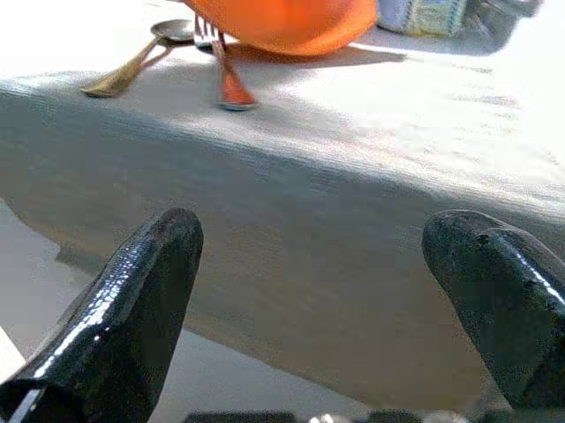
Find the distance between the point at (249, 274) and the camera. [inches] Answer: Approximately 7.9 inches.
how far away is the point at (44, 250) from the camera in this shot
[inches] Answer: Approximately 11.6 inches.
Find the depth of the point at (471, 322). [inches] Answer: Approximately 3.3 inches.
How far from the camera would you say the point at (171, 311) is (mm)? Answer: Approximately 78 millimetres.
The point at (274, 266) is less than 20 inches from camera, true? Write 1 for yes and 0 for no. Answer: 1
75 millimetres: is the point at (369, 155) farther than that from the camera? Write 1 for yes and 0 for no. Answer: 1
